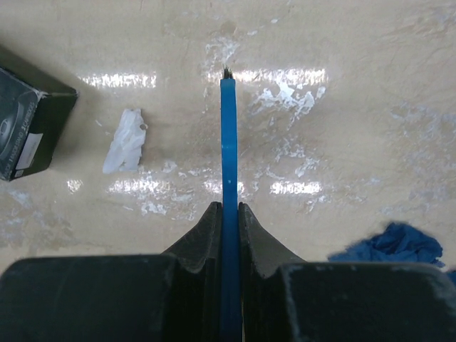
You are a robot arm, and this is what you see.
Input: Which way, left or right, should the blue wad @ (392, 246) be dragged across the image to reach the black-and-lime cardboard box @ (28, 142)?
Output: left
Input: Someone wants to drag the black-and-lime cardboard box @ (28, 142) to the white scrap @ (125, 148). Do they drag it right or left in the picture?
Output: right
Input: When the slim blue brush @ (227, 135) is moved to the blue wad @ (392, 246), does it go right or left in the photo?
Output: right
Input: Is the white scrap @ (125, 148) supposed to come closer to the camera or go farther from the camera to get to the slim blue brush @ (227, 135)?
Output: closer
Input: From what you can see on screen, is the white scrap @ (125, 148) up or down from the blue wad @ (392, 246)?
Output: up
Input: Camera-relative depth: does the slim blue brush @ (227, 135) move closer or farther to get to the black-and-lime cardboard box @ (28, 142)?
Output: farther
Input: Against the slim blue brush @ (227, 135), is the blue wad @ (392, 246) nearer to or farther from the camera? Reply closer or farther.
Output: farther
